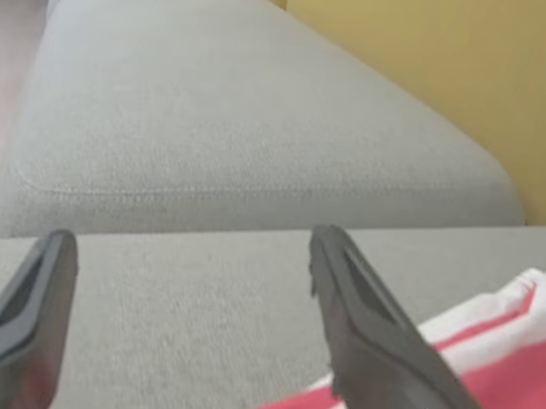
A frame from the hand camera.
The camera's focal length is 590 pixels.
From the lens, the point at x=210, y=230 is about 55 centimeters away.
In this photo, of the point at x=351, y=3 and the point at x=164, y=254, the more distant one is the point at x=351, y=3.
Measured in 3D, the distance from the point at x=377, y=79 to the point at x=427, y=299 is 59 centimeters.
Seen from the camera, the point at x=212, y=97 lies at a depth of 68 centimeters.
The distance of the point at x=351, y=3 from the point at x=210, y=230 is about 77 centimeters.
